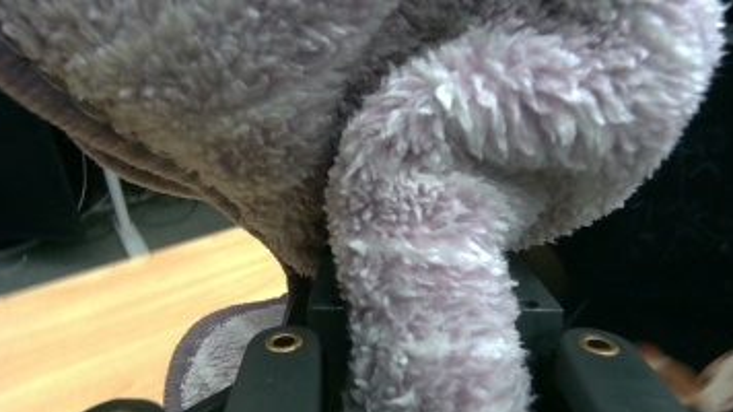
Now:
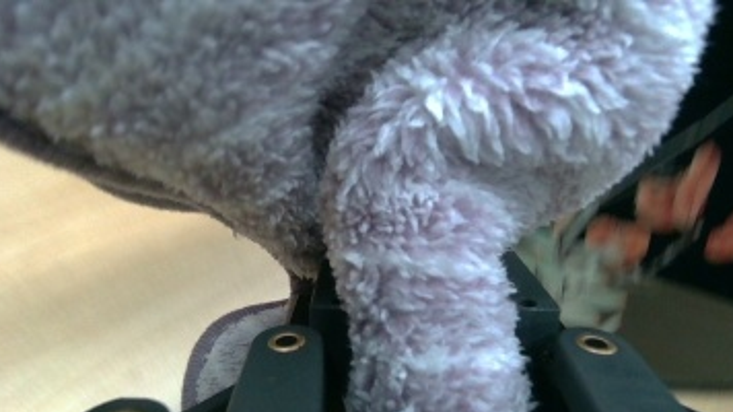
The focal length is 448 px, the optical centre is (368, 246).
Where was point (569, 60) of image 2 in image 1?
moved
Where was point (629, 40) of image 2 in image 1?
moved
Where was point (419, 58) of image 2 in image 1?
moved
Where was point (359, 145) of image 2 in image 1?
moved
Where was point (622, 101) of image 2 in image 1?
moved
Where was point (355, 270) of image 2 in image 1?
moved
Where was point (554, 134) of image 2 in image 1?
moved
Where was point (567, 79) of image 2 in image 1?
moved
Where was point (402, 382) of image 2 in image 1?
moved
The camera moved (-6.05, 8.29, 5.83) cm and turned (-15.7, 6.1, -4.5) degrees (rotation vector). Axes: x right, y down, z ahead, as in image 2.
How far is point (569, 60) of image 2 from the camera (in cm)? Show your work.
Match in image 1: it moved, so can't triangulate
Depth ~ 5.9 cm
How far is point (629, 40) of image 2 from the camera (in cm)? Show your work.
Match in image 1: it moved, so can't triangulate
Depth ~ 5.7 cm
